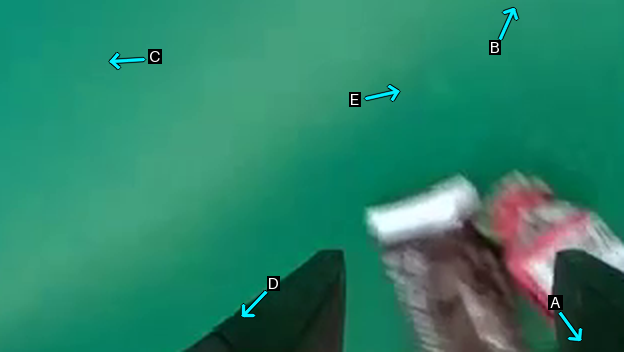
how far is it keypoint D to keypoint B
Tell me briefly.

Estimated: 5.3 inches.

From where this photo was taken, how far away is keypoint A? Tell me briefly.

Around 3.5 inches.

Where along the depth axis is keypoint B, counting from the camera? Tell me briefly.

I'd say 7.0 inches.

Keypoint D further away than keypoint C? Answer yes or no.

no

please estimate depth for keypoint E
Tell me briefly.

The depth is 7.3 inches.

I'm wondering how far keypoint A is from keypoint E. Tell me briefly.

About 4.3 inches.

